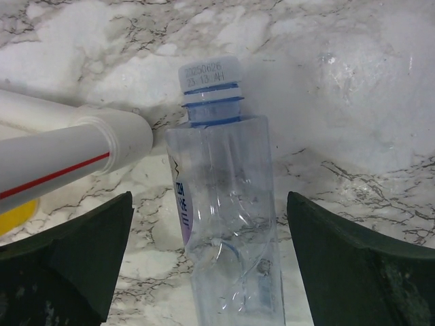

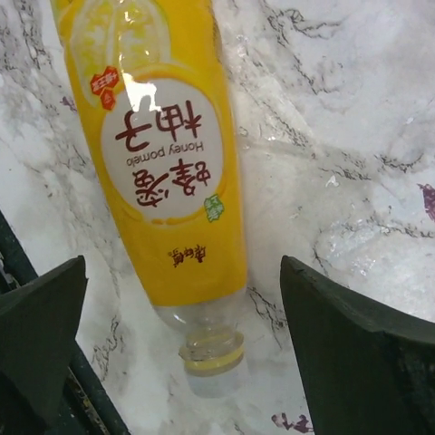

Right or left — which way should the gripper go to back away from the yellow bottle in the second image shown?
right
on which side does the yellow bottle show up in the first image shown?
left
